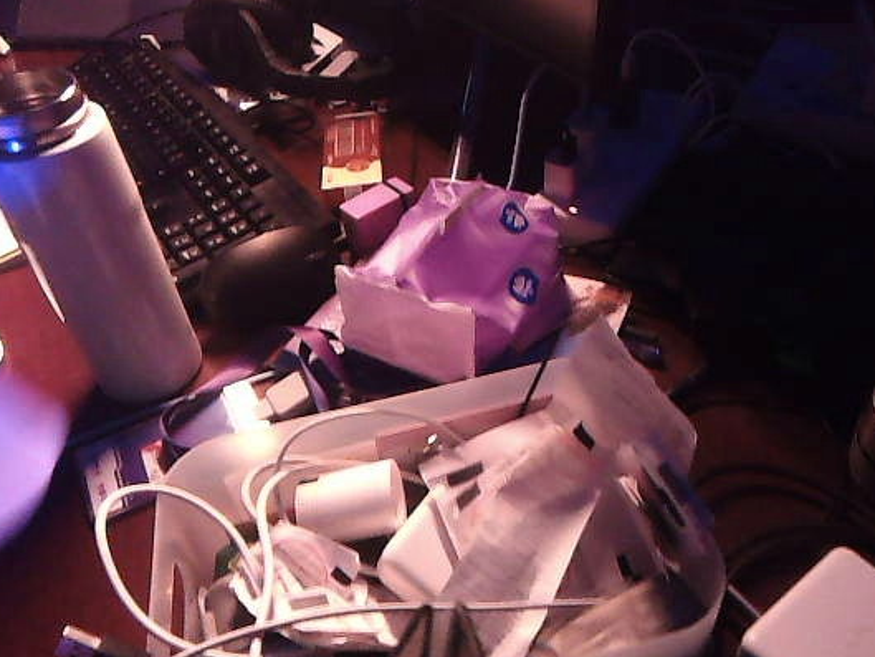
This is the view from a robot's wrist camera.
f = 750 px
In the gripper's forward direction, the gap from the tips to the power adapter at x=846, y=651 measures 0.15 m.
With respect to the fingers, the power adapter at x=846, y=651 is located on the right.
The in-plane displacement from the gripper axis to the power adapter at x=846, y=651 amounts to 0.15 m right and 0.21 m down.
